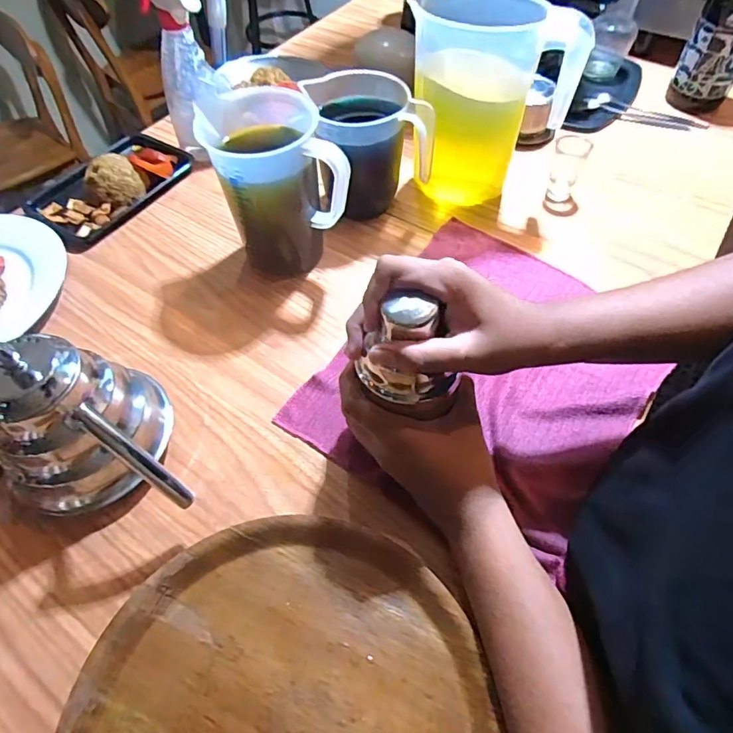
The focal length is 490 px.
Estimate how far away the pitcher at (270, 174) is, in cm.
53.3
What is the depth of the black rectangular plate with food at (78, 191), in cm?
66.7
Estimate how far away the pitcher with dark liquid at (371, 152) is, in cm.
60.0
